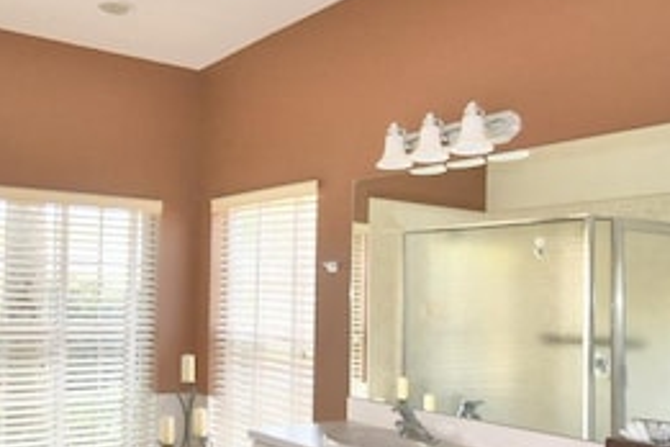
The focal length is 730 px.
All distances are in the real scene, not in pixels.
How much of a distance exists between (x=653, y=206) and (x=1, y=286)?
9.05 feet

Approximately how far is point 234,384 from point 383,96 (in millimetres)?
1700

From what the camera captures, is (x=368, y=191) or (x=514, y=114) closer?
(x=514, y=114)

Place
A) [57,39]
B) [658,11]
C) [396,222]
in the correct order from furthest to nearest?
[57,39] → [396,222] → [658,11]

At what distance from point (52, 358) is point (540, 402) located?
7.61 feet

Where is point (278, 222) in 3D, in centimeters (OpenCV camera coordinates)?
(-30, 0, 366)

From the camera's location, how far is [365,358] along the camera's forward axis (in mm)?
3072

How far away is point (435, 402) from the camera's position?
278cm

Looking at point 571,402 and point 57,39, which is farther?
point 57,39

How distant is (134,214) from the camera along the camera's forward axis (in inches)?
152

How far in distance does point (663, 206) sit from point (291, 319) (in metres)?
1.74

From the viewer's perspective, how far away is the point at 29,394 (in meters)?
3.41

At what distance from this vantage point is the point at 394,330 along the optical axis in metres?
2.99

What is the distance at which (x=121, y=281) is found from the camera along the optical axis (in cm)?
379

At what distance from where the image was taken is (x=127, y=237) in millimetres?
3834

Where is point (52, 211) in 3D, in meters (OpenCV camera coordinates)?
(-1.45, -0.06, 3.55)

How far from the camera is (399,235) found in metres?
3.02

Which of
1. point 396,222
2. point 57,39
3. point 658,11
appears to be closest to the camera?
point 658,11

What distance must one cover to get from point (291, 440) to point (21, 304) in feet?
5.53

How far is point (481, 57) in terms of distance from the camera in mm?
2799

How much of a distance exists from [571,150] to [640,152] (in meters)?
0.21

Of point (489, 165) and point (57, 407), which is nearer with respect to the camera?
point (489, 165)

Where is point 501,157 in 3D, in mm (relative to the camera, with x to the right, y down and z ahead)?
(531, -210, 2661)
